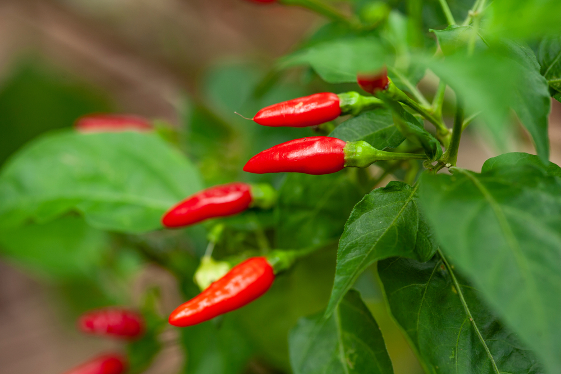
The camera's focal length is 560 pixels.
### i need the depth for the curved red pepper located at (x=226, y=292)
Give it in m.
~0.134m

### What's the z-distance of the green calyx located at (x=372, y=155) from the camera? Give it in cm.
~11.9cm

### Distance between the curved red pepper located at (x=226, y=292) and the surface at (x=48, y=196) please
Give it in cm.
~7.1cm

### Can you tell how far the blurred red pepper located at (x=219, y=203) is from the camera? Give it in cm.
~15.5cm

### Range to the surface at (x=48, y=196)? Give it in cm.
~16.9cm

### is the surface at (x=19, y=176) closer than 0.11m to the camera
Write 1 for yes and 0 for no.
0

